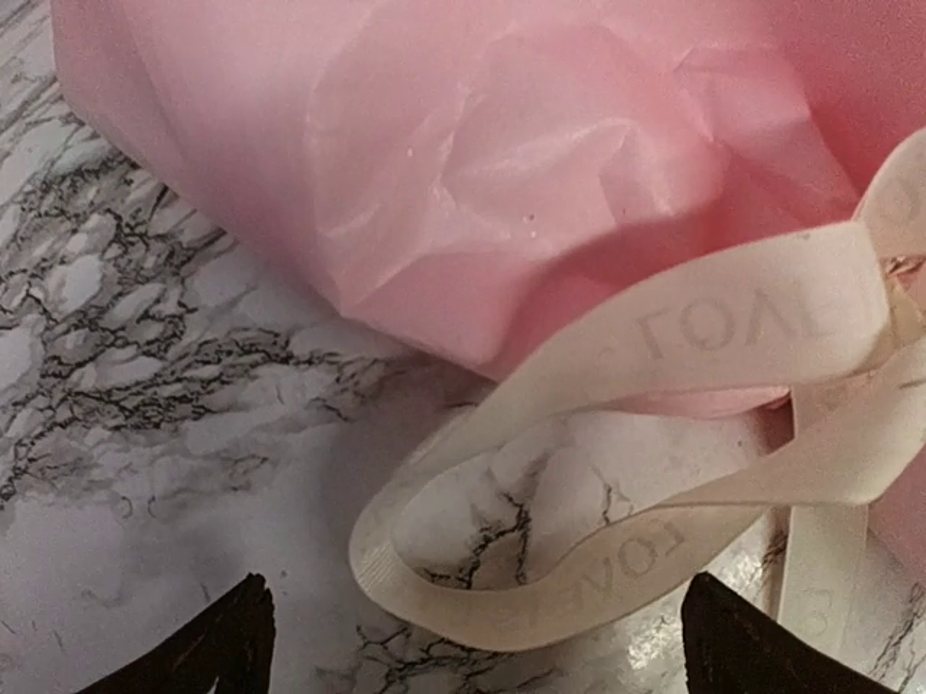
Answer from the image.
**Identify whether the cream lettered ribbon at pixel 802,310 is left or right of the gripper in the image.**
right

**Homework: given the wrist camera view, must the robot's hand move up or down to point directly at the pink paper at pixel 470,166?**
up

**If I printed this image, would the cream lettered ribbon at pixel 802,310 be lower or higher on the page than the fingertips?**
higher

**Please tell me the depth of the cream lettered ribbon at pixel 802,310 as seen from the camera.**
roughly 6.2 cm

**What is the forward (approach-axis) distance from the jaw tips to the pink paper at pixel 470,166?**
roughly 4.1 cm

